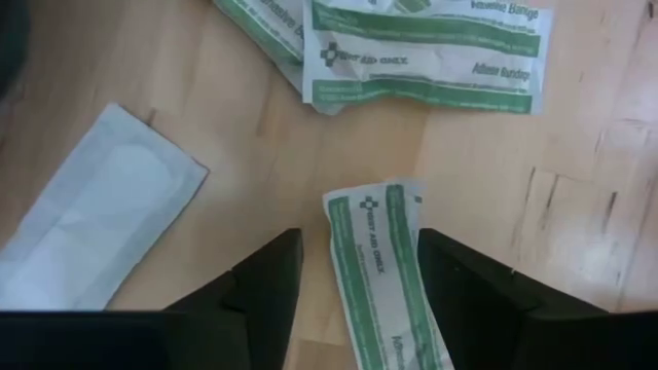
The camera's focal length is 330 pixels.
Relative to where the jaws point in the wrist view, the white flat sachet @ (98, 220) is 1.4 centimetres up.
The side-to-side move that centers the gripper on the white flat sachet @ (98, 220) is 7.8 centimetres to the left.
Relative to the camera, the white flat sachet @ (98, 220) sits at a depth of 9.6 centimetres.
